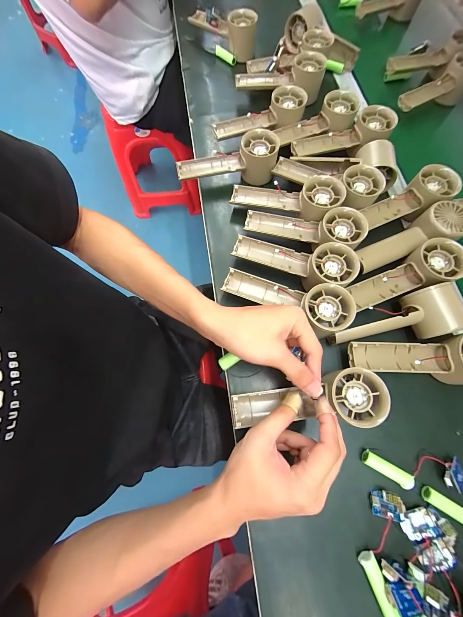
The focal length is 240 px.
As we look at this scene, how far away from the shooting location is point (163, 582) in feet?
1.840

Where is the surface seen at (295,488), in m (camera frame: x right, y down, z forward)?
(0.050, 0.140, 0.184)

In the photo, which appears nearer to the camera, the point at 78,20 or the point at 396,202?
the point at 396,202

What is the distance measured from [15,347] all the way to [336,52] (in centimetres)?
69.6

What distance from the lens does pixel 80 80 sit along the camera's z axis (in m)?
1.870

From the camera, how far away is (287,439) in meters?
0.239

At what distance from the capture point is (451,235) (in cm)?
30.3

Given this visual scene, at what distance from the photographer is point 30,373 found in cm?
21.0

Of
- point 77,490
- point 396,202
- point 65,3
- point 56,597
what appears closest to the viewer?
point 56,597

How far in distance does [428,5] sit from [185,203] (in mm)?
972

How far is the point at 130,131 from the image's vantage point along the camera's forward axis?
91.1cm

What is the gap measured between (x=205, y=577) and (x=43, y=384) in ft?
2.259

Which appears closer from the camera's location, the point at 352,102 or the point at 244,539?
the point at 352,102

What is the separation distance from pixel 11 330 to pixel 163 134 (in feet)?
3.123

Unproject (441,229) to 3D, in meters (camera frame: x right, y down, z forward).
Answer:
(0.273, -0.103, 0.308)

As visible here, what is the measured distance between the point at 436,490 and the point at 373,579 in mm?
109

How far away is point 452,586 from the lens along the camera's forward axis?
22.1 cm

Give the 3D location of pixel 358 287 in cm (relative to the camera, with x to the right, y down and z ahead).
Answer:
(16.5, -2.8, 30.8)

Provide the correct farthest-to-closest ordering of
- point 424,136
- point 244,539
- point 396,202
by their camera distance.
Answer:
point 244,539, point 424,136, point 396,202

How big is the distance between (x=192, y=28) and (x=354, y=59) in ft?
1.139

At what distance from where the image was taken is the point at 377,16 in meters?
0.562

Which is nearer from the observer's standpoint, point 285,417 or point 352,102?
point 285,417

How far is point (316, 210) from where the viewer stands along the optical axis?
0.319 meters
